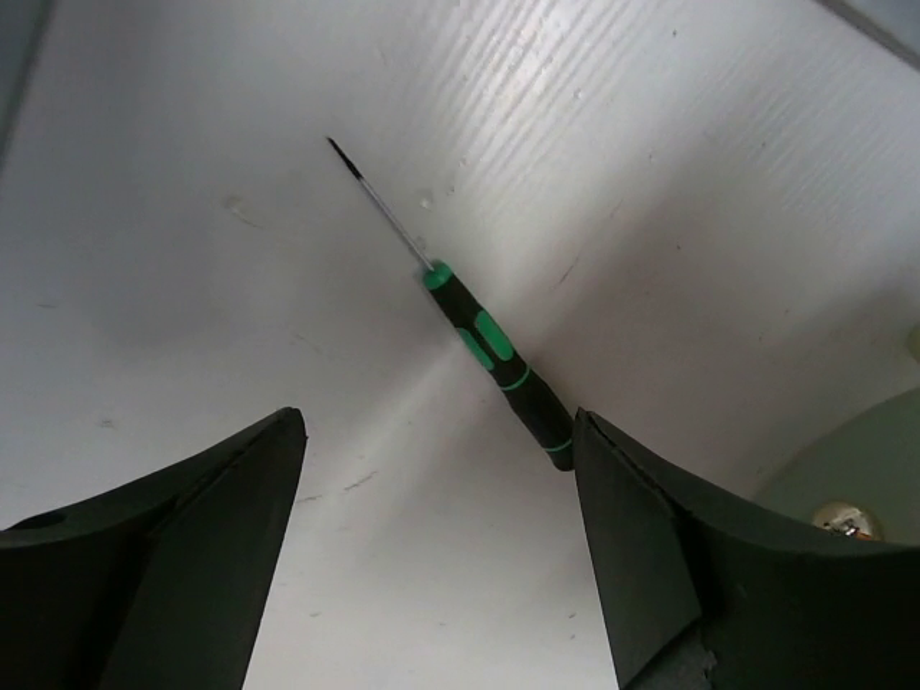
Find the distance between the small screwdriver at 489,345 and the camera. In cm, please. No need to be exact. I'd estimate 19 centimeters.
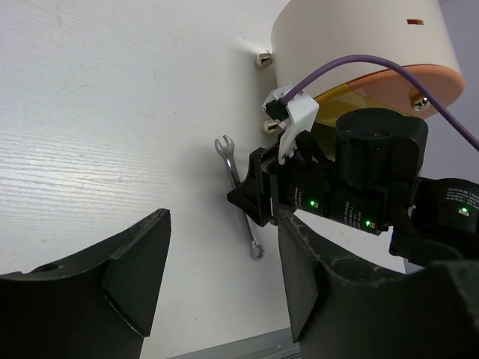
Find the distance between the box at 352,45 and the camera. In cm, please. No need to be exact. I'd estimate 34 centimeters.
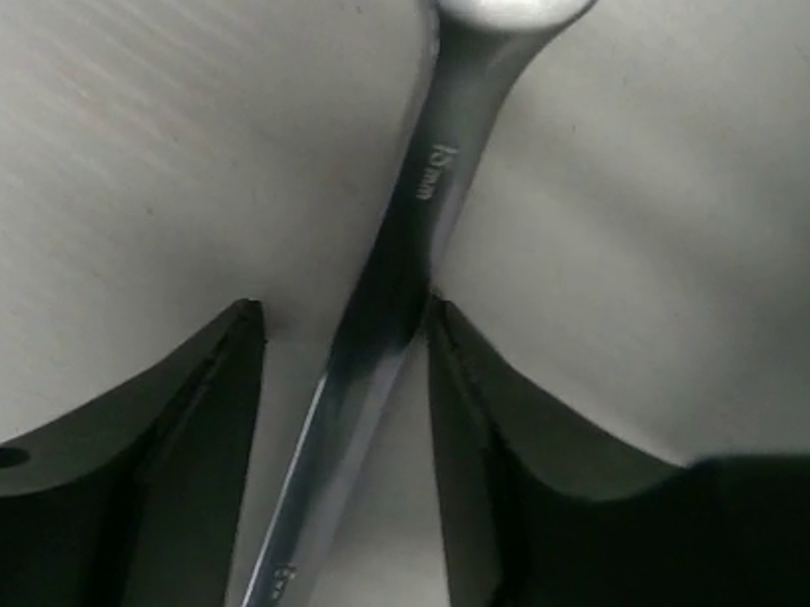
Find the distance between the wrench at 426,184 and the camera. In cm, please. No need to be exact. I'd estimate 14 centimeters.
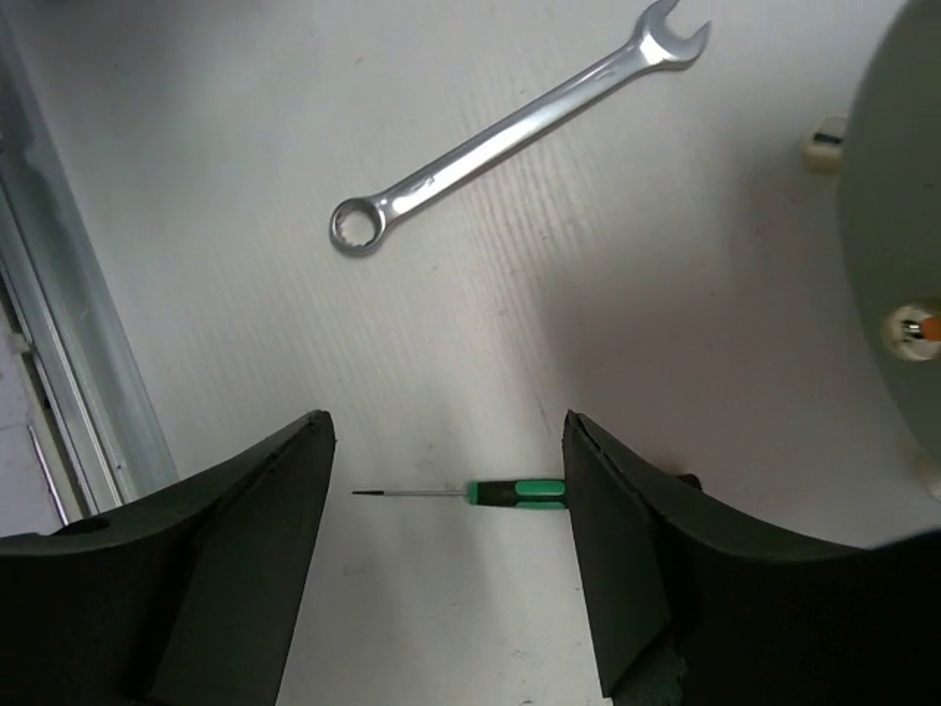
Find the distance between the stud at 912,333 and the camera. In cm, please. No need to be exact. I'd estimate 20 centimeters.
